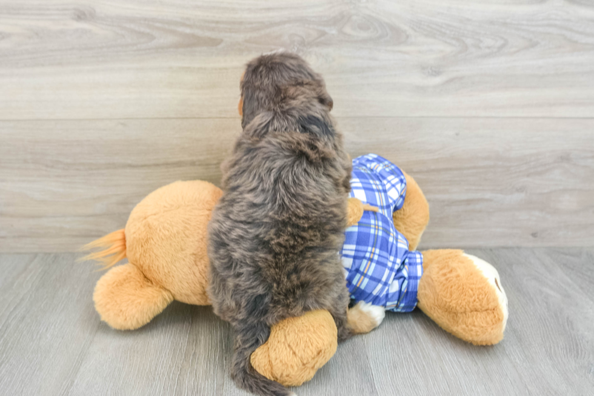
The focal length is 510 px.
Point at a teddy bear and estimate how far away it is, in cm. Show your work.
Location: (363, 257)
Opposite edges: (84, 257), (499, 278)
Size in the image = √((499 - 84)² + (278 - 257)²) = 416 px
Real size ≈ 45.0 cm
Depth = focal length × real size / size in the image = 510 × 45.0 / 416 = 55.2 cm
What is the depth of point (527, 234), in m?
0.739
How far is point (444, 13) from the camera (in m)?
0.613
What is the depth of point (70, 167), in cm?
66.8
